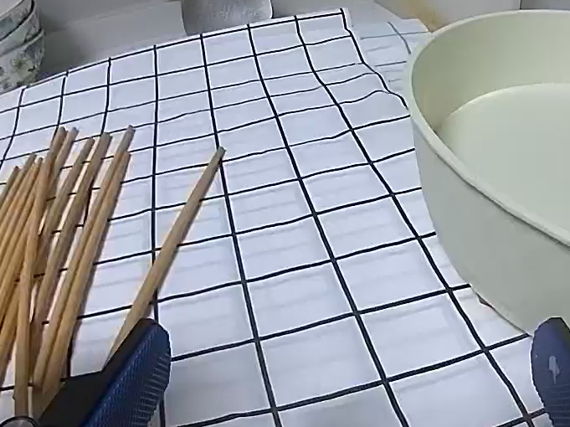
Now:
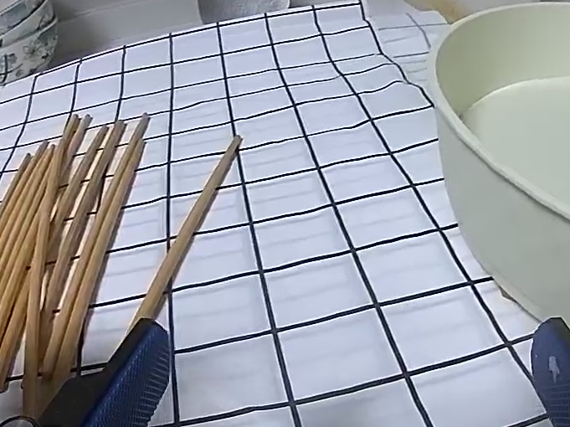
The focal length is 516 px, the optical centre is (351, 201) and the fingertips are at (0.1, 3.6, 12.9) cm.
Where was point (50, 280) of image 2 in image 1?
[39, 291]
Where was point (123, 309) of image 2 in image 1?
[110, 320]
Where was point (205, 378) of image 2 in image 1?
[190, 387]
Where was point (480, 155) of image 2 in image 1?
[452, 167]
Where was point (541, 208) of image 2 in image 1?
[514, 219]
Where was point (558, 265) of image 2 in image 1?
[531, 274]
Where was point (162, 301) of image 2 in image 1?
[148, 312]
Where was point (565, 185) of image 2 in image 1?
[539, 194]
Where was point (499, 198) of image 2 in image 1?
[472, 209]
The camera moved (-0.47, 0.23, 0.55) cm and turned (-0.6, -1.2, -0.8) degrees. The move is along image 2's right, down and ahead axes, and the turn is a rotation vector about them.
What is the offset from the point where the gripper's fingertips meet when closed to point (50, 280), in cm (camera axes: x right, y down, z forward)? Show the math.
Same point in image 1: (39, 291)
Lens distortion: too large to triangulate
Depth by eye ~ 24.2 cm
Right of the camera ~ -16.2 cm
Down from the camera ~ 4.2 cm
From the fingertips = (right, down, depth) - fingertips = (-16.2, 4.2, 24.2) - (0.1, 3.6, 12.9) = (-16.3, 0.6, 11.3) cm
Between the fingers? no
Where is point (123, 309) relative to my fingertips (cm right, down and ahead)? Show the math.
Same point in image 1: (110, 320)
Lens distortion: too large to triangulate
Depth by eye ~ 23.4 cm
Right of the camera ~ -11.3 cm
Down from the camera ~ 5.4 cm
From the fingertips = (right, down, depth) - fingertips = (-11.3, 5.4, 23.4) - (0.1, 3.6, 12.9) = (-11.4, 1.8, 10.5) cm
Between the fingers? no
